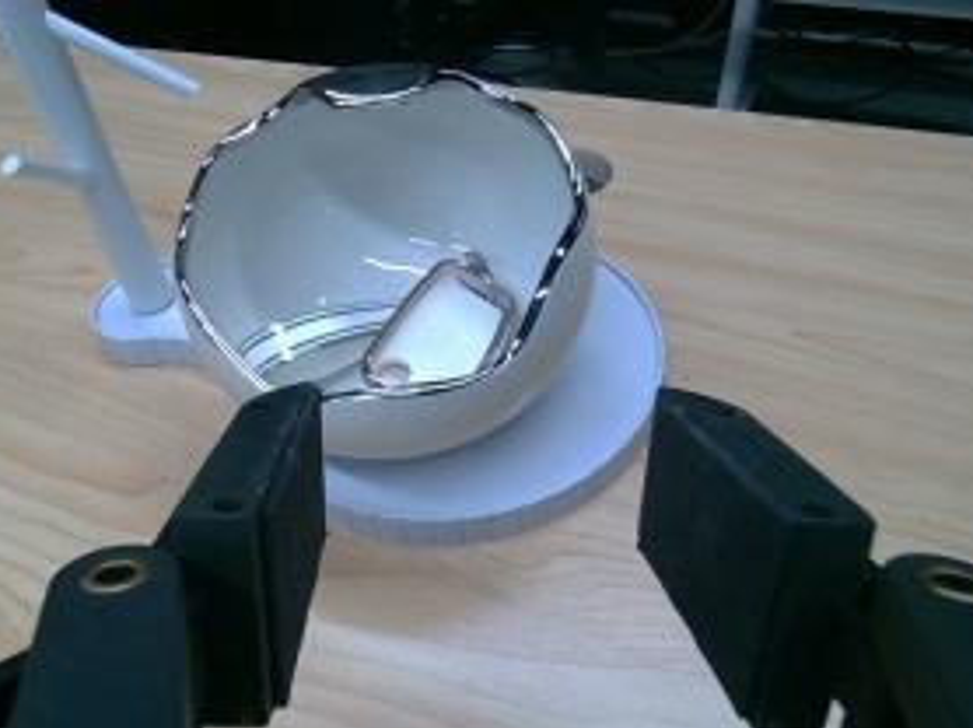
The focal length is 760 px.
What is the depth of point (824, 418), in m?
0.28
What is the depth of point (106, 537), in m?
0.28
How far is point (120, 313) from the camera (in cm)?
35.0
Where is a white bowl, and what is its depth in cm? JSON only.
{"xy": [383, 236], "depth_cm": 29.8}
